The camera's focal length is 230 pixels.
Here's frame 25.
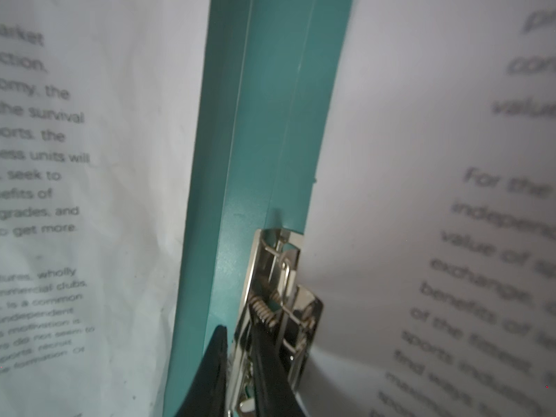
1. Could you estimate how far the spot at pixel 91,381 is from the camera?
around 112 millimeters
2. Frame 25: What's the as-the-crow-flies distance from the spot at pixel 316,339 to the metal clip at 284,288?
around 19 millimeters
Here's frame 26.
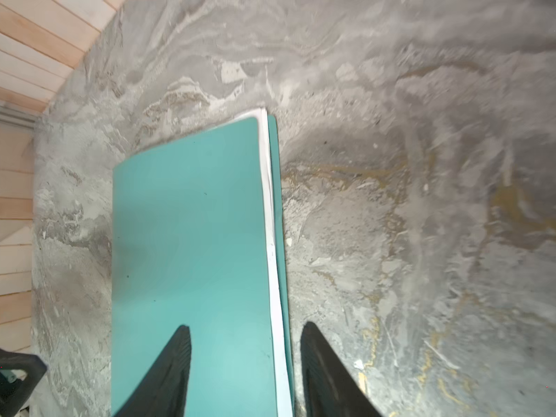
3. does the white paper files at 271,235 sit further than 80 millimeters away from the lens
yes
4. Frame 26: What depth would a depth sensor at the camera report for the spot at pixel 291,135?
around 190 millimeters
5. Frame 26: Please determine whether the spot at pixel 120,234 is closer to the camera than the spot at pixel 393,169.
no
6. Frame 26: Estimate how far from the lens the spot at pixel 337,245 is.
around 171 millimeters
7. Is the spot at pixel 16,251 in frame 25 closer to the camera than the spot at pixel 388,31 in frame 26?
yes
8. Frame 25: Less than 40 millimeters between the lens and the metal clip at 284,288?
no
